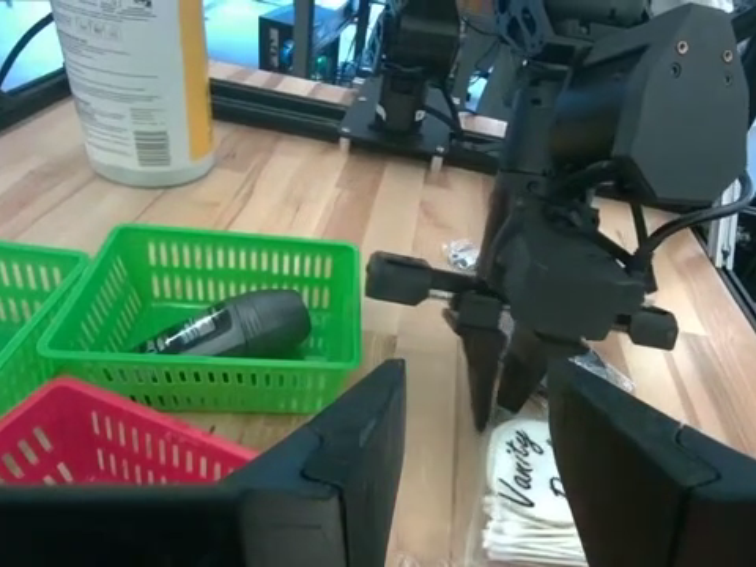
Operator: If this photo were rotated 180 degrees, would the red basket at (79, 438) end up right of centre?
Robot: yes
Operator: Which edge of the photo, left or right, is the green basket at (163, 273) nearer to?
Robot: left
